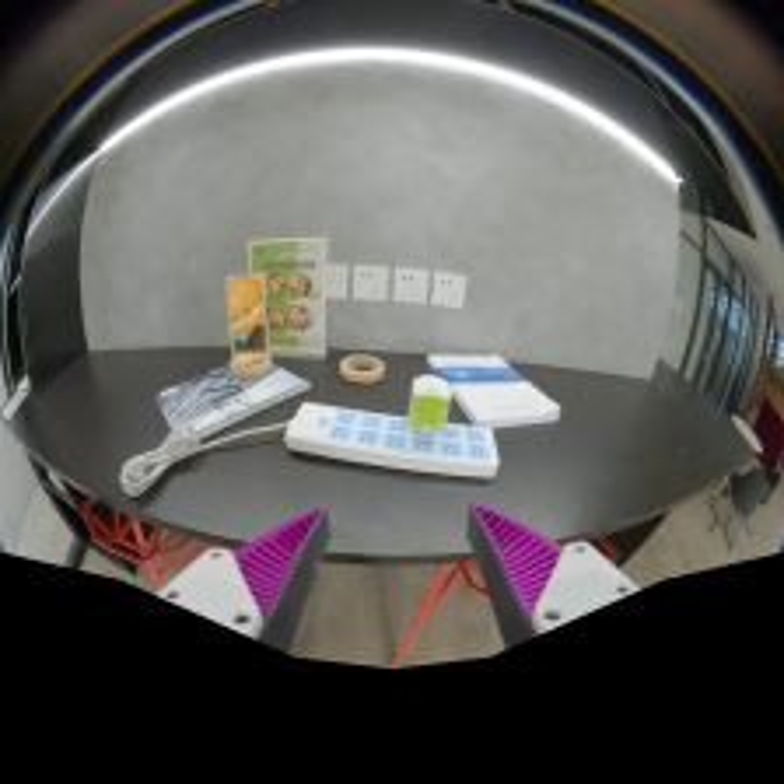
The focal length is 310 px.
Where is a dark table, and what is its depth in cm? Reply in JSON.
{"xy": [141, 393], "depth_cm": 55.0}
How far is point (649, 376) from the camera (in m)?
0.91
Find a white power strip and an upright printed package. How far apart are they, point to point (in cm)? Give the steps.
White power strip: pixel (369, 439), depth: about 45.4 cm
Upright printed package: pixel (253, 323), depth: about 60.6 cm
Difference across the image: about 34.4 cm
Depth difference = 60.6 - 45.4 = 15.2 cm
Total distance = sqrt(difference across the image^2 + depth difference^2) = sqrt(34.4^2 + 15.2^2) = 37.6 cm
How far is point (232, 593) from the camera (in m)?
0.07
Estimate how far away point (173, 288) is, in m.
0.71
